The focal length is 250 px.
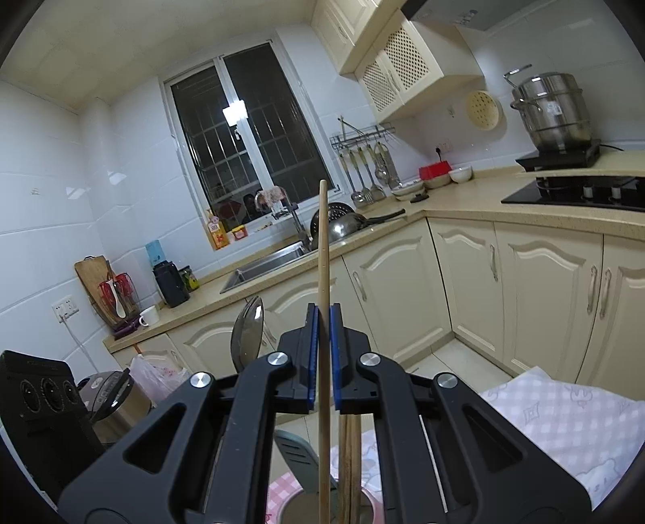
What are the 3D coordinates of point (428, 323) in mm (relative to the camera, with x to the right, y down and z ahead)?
(535, 389, 1169)

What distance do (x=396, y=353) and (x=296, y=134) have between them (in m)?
1.472

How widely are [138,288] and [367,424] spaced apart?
57.44 inches

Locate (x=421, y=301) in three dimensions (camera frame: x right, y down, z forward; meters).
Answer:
(0.470, 0.258, 1.131)

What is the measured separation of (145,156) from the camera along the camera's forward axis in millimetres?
1248

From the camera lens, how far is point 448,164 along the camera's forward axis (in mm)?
1415

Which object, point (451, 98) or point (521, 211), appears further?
point (451, 98)

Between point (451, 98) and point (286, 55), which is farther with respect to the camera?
point (286, 55)

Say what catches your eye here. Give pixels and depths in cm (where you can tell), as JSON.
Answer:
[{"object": "grey slotted spatula", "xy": [298, 456], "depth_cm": 11.9}, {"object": "single long wooden chopstick", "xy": [323, 241]}, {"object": "beige counter", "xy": [463, 201]}, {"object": "pink checked cloth", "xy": [564, 423]}, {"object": "sink", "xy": [262, 266]}, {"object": "stove", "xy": [584, 194]}]

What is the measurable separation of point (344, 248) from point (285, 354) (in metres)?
0.937

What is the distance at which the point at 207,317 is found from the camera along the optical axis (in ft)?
3.066

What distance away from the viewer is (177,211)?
53.61 inches

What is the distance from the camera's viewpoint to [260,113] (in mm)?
1479

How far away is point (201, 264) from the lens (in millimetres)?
1441

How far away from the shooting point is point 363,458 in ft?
0.749

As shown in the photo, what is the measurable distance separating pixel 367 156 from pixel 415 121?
0.501 meters

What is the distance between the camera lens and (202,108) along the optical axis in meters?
1.392
